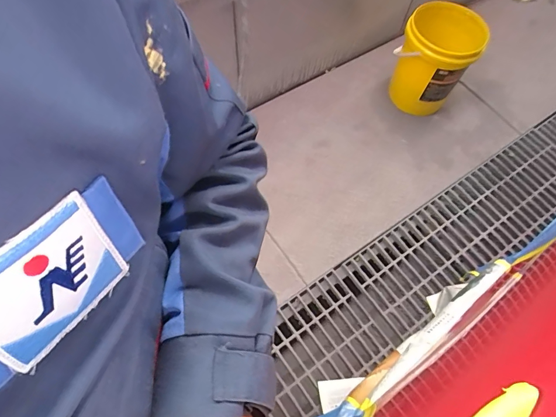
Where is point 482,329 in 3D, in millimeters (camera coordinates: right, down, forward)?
(373, 222, 675)

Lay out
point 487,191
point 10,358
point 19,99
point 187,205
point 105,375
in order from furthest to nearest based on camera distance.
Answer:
point 487,191 → point 187,205 → point 105,375 → point 10,358 → point 19,99

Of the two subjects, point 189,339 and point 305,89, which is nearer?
point 189,339

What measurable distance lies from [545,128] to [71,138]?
1.886m

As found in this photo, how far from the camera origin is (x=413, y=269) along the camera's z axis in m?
1.330

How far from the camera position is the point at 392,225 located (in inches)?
54.40

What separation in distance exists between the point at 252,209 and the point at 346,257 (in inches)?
42.05

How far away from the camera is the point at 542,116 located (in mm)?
1562

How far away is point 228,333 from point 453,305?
3.019 ft

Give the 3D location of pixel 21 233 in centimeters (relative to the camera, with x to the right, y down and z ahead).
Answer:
(-9.6, 0.9, 14.3)

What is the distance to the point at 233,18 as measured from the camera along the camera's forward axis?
3.988 feet

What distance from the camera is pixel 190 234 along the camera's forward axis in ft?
0.850

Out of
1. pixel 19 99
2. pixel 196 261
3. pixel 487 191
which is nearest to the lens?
pixel 19 99

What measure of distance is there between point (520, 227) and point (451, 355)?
95.9 cm

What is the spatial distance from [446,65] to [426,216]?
1.796 feet

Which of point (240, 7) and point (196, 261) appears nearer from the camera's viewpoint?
point (196, 261)

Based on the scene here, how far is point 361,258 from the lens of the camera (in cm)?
135.6

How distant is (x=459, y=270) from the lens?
4.365 feet

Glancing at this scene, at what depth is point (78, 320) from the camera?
0.597ft

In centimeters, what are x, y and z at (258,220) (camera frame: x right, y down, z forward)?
(-1.6, 1.0, 30.6)

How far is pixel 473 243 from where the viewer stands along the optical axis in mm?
1364

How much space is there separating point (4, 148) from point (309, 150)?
4.752ft

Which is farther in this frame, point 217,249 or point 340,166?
point 340,166
